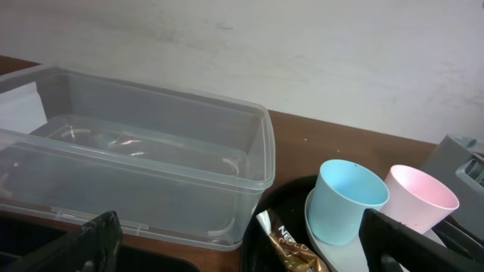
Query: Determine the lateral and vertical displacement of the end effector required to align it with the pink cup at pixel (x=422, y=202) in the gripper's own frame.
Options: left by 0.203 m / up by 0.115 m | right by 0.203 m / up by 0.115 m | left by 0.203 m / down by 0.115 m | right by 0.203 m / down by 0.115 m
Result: right by 0.203 m / down by 0.115 m
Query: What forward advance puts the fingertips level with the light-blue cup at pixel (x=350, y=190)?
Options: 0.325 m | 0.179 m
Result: 0.179 m
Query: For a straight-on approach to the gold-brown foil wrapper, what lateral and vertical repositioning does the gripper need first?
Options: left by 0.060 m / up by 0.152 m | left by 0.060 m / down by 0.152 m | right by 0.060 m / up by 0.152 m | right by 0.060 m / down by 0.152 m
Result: right by 0.060 m / down by 0.152 m
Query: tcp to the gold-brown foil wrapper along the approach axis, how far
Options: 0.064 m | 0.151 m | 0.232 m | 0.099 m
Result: 0.099 m
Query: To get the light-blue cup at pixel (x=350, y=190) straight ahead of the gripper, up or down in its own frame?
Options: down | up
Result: down
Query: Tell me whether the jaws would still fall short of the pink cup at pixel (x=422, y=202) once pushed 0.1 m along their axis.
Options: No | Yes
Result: Yes
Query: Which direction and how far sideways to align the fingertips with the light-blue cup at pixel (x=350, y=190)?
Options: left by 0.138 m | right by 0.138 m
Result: right by 0.138 m
